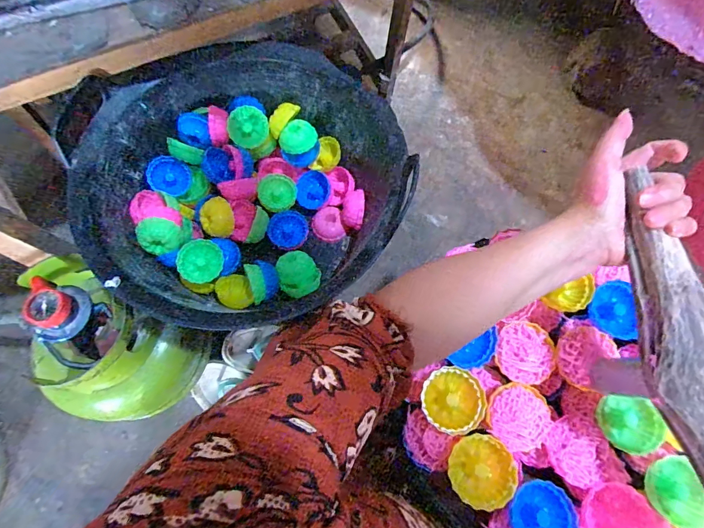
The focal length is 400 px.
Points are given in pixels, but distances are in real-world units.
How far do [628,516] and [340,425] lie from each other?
0.320 m

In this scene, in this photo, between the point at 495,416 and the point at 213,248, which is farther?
the point at 213,248

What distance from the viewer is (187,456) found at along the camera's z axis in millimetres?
199

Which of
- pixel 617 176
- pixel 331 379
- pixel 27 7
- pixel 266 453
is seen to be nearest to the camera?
pixel 266 453

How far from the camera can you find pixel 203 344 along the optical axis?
2.282 ft

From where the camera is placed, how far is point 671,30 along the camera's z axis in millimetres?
550

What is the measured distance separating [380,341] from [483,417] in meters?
0.159

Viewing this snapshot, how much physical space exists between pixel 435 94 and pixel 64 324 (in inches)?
36.92

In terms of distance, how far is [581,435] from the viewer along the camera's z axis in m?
0.379

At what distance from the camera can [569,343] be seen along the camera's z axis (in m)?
0.406

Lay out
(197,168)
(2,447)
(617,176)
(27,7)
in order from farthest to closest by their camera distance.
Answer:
1. (2,447)
2. (197,168)
3. (27,7)
4. (617,176)

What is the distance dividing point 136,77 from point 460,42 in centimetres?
94.4

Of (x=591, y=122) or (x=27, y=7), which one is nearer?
(x=27, y=7)

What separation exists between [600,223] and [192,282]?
1.576 feet

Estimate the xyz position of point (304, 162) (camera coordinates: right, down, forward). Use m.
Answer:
(-0.077, -0.166, 0.658)

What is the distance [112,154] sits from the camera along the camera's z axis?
1.824 ft

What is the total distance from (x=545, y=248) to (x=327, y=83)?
1.424 feet

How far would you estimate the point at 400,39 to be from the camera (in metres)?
0.802

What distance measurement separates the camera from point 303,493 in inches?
8.17

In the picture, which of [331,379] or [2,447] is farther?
[2,447]

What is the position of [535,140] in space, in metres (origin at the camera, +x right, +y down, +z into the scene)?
(0.465, -0.314, 1.024)

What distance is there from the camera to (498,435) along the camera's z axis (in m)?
0.379

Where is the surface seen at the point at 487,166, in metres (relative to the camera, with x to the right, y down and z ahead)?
(0.330, -0.235, 0.982)
